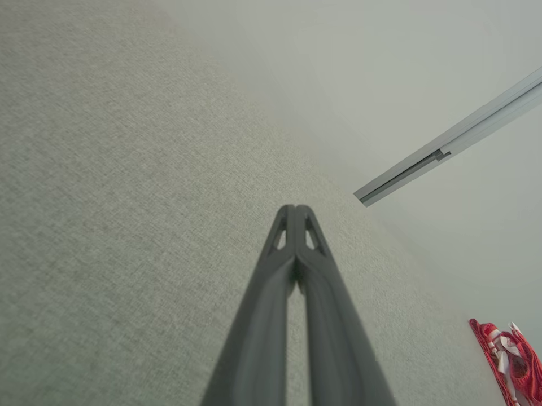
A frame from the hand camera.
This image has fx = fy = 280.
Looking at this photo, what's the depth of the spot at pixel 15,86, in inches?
It's 7.2 in away.
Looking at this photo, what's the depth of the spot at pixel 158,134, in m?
0.234 m from the camera.
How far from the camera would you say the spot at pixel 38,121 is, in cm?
About 17.9 cm.
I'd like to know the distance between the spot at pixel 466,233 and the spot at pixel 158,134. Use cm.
I'd say 82.0 cm.
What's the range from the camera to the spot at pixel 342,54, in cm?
About 59.1 cm.
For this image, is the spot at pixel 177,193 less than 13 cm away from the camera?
No
